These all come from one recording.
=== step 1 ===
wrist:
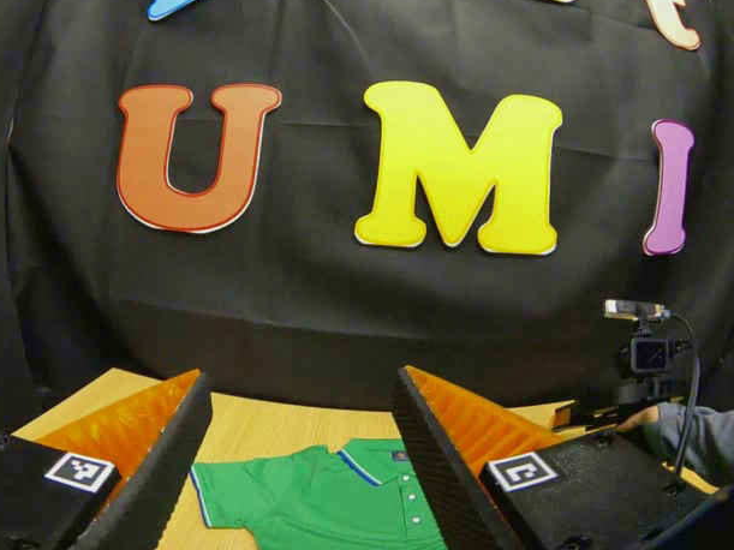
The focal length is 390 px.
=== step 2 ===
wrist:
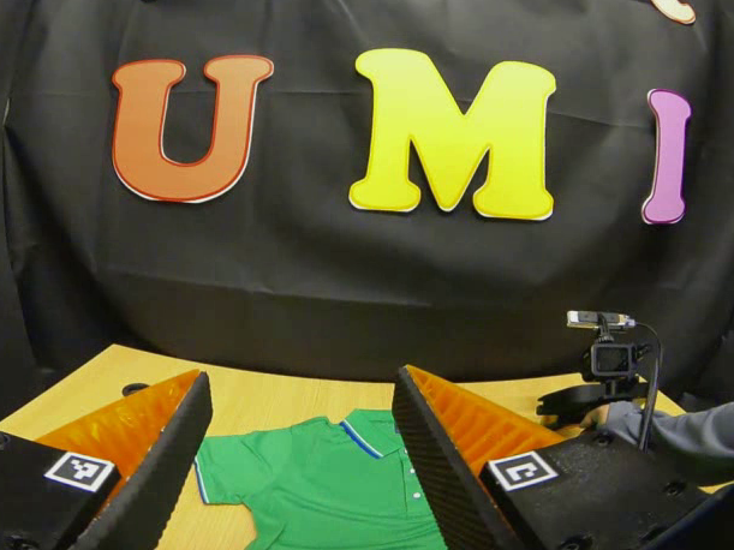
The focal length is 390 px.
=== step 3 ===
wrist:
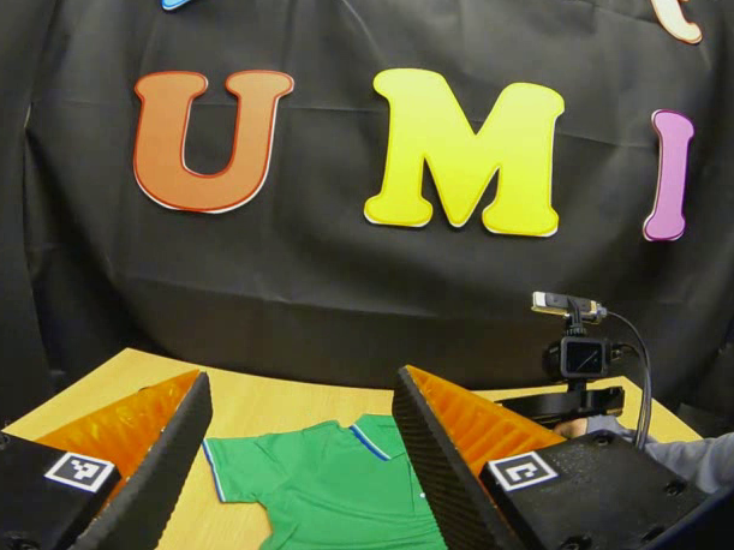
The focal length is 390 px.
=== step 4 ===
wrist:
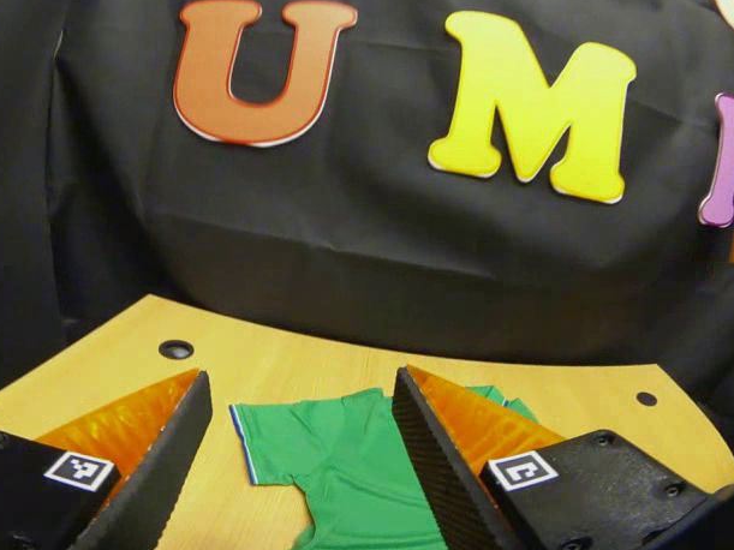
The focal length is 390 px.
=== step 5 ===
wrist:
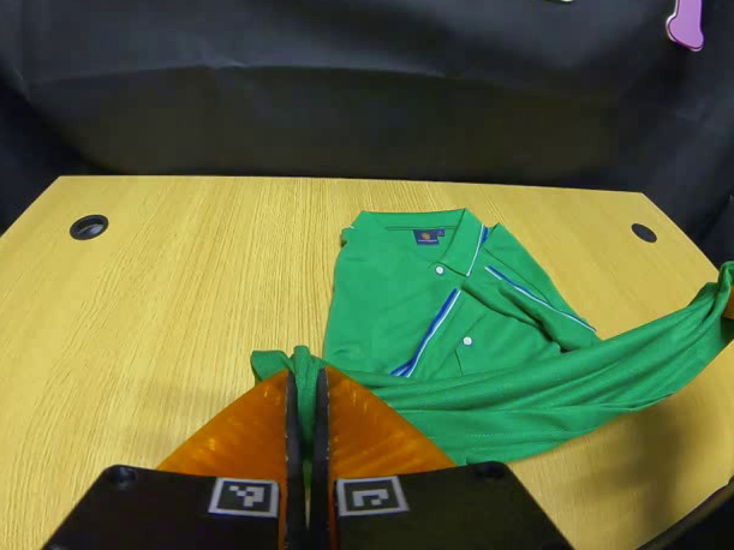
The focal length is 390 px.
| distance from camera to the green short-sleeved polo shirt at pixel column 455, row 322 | 33.3 centimeters |
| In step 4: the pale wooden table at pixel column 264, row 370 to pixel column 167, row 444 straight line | 44.4 centimeters |
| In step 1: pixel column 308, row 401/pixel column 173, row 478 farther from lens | pixel column 308, row 401 |
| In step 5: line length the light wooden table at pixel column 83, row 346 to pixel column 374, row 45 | 49.5 centimeters |
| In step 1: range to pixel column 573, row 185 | 59.8 centimeters |
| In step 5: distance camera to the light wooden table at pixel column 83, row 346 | 26.3 centimeters |
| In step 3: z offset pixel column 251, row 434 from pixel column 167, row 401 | 38.2 centimeters |
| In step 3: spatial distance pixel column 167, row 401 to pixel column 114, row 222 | 68.6 centimeters |
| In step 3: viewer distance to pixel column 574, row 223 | 62.2 centimeters |
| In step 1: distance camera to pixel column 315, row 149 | 59.5 centimeters |
